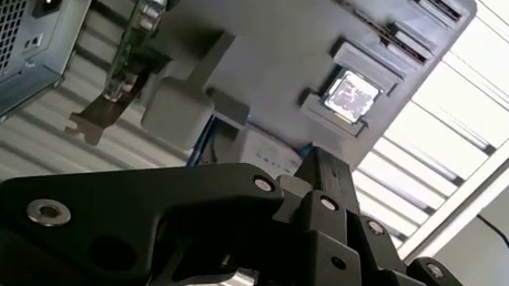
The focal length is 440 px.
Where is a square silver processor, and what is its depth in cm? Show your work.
Position in the image: (349, 96)
Opposite edges: (331, 84), (370, 109)
Size in pixels = √((370 - 331)² + (109 - 84)²) = 46 px
Real size ≈ 3.6 cm
Depth = focal length · real size / size in pixels = 440 · 3.6 / 46 = 34.4 cm
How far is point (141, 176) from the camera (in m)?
0.09
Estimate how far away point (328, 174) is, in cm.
14.4
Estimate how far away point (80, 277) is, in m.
0.06
